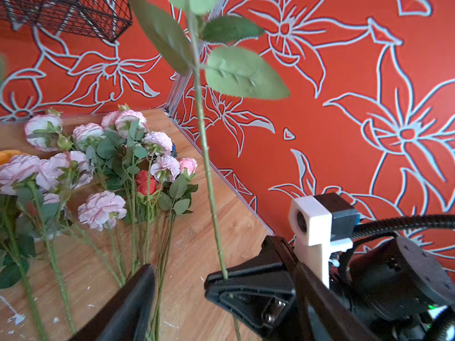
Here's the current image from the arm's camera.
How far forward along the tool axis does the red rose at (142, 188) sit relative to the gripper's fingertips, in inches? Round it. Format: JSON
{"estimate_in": 13}
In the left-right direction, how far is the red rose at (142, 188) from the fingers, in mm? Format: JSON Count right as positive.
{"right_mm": -190}
